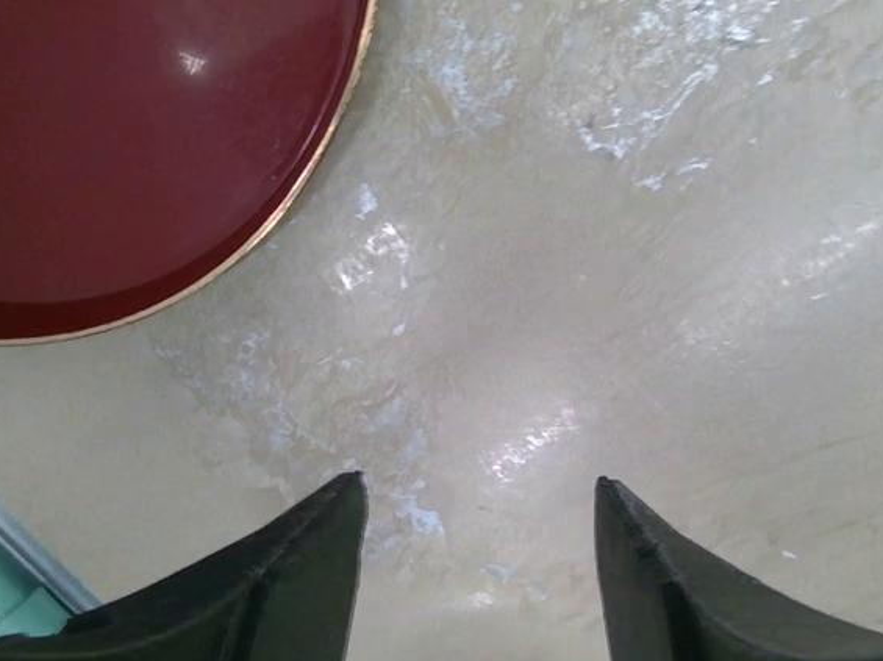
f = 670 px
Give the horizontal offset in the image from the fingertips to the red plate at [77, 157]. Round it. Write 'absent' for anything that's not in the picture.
15 centimeters to the left

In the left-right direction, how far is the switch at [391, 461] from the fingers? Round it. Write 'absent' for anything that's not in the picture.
absent

